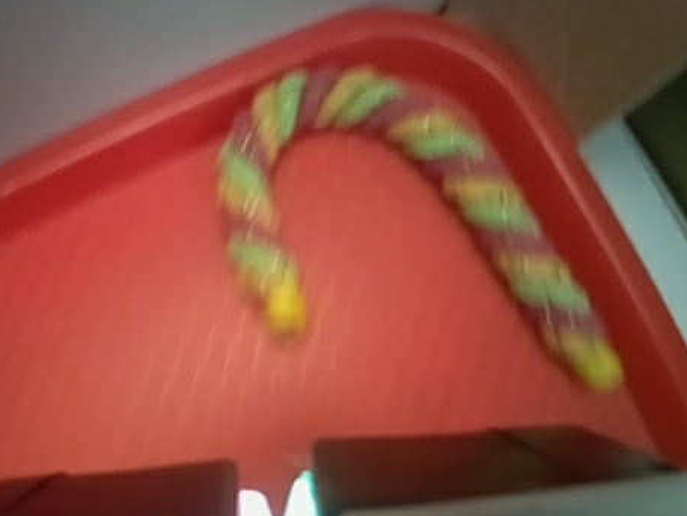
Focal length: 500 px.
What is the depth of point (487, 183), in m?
0.16
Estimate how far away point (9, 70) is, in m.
0.13
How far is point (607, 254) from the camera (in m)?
0.16
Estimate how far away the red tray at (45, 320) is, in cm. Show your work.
Physical size ≈ 14.8 cm
Edges: (250, 53), (281, 500)
Size in pixels = √((281 − 250)² + (500 − 53)²) = 448 px
Depth = focal length × physical size / size in pixels = 500 × 14.8 / 448 = 16.5 cm
